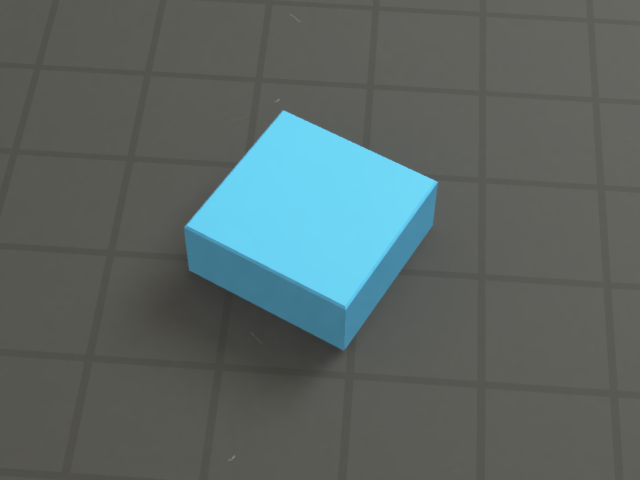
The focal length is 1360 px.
### What is the direct line distance between the spot at pixel (517, 240) and the box at (311, 228) in centimeters? Format: JSON
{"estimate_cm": 8.1}

### For this image, determine the depth of the box at (311, 228). (in centimeters) Format: JSON
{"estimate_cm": 46.5}

### how far the spot at pixel (43, 255) from the spot at pixel (226, 220)
(in centimeters) Format: JSON
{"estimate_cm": 7.3}

### How much distance separates the camera from the spot at pixel (517, 240) in centimeters? Format: JSON
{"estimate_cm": 49.6}

### So how far is the spot at pixel (169, 163) from the spot at pixel (423, 226) in centimeters? Format: JSON
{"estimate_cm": 10.2}

